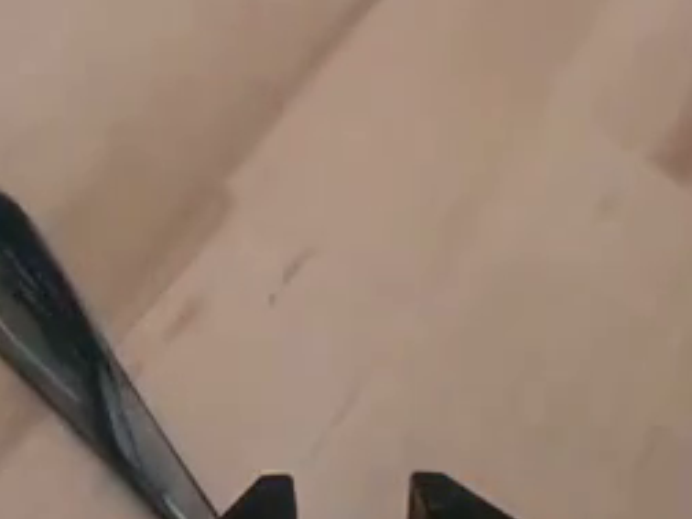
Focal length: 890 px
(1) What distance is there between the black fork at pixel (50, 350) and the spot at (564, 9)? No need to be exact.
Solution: Approx. 0.14m
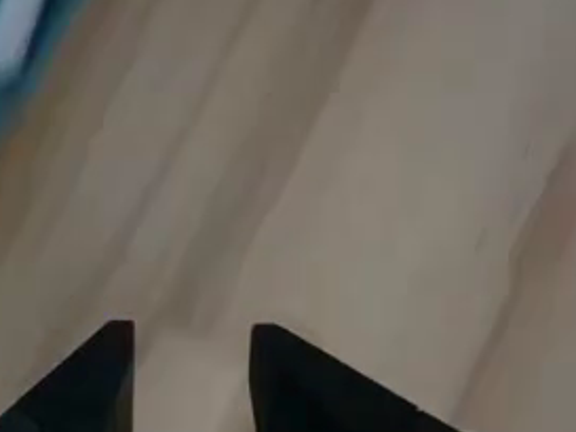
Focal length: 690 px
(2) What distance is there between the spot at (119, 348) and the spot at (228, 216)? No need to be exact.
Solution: Approx. 0.21m
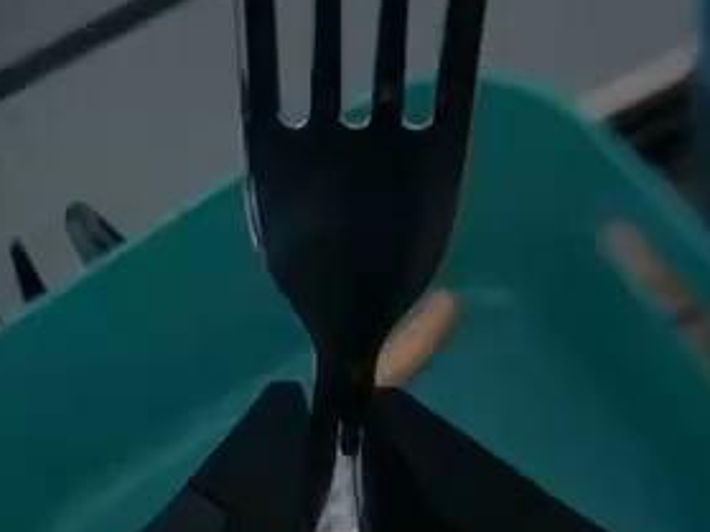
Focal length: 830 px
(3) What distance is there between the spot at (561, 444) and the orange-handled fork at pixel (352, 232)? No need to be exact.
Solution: Approx. 0.24m
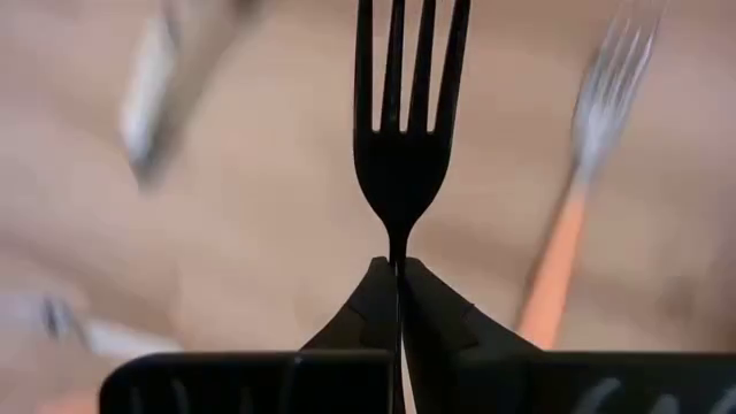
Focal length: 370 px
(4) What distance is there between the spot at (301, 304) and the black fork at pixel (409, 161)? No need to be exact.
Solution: Approx. 0.17m
